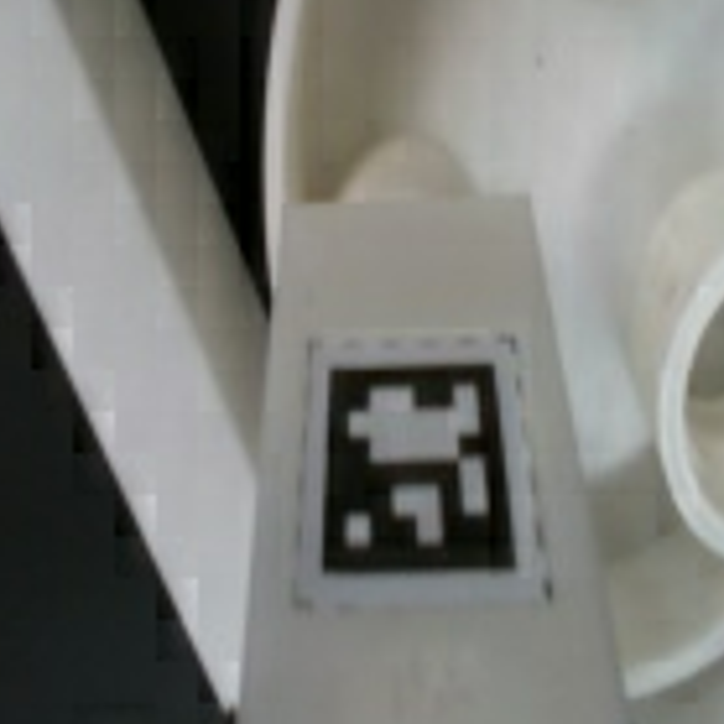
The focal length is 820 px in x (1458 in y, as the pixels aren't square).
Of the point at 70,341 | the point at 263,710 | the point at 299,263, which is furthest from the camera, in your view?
the point at 70,341

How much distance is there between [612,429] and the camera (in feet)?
0.51

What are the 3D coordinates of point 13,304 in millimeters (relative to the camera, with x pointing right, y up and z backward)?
(-69, 6, -165)

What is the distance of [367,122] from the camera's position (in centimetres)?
14.6

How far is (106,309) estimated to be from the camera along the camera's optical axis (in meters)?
0.13

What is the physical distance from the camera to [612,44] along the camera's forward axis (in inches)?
5.51

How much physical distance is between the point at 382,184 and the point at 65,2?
0.05m

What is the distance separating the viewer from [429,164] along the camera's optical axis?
14.6 cm

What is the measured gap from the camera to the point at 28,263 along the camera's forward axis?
13.0 centimetres

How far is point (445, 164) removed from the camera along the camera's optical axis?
146 millimetres

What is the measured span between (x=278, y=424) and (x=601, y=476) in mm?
91

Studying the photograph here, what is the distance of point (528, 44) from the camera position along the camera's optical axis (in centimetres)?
14.2

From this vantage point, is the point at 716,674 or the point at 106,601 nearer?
the point at 716,674

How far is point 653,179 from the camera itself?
5.71 inches

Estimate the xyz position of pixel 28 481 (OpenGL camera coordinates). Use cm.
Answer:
(-6.9, -1.4, -17.3)

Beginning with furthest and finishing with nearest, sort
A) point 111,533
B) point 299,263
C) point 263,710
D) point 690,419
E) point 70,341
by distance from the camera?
1. point 111,533
2. point 690,419
3. point 70,341
4. point 299,263
5. point 263,710

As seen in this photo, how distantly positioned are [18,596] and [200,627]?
5.9 centimetres

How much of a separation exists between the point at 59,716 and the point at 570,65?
0.439 ft

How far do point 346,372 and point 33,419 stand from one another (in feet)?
0.34

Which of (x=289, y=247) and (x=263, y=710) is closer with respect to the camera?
(x=263, y=710)

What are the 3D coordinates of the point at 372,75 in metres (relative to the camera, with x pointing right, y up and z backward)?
(0.002, 0.028, -0.143)

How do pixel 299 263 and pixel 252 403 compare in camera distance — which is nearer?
pixel 299 263

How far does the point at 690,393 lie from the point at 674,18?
0.04m
